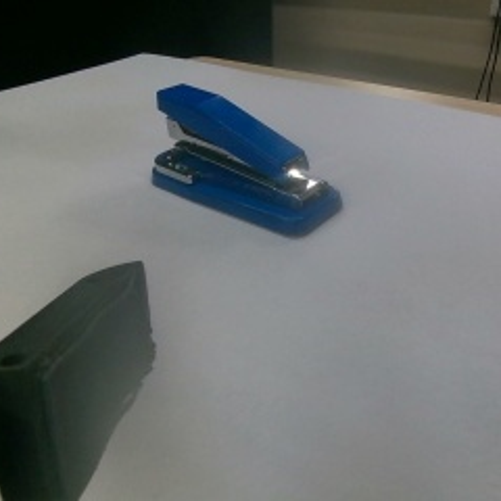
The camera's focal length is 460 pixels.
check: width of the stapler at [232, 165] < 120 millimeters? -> Yes
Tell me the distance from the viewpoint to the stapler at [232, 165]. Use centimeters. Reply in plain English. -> The depth of the stapler at [232, 165] is 28.0 centimeters.
